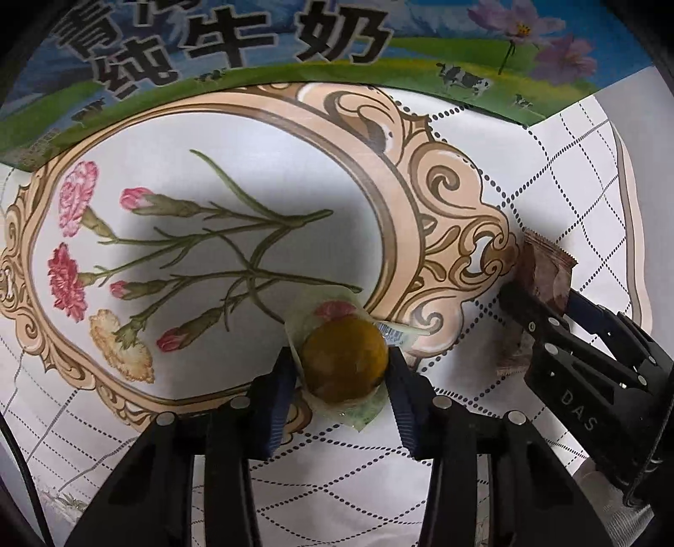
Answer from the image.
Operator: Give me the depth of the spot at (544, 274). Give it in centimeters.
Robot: 12.5 cm
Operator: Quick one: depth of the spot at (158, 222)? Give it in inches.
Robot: 3.8 in
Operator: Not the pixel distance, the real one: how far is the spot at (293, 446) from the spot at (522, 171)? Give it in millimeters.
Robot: 226 mm
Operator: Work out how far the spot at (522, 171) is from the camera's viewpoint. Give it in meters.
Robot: 0.123 m
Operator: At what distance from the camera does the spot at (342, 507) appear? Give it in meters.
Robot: 0.148 m
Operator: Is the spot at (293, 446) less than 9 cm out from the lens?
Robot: no
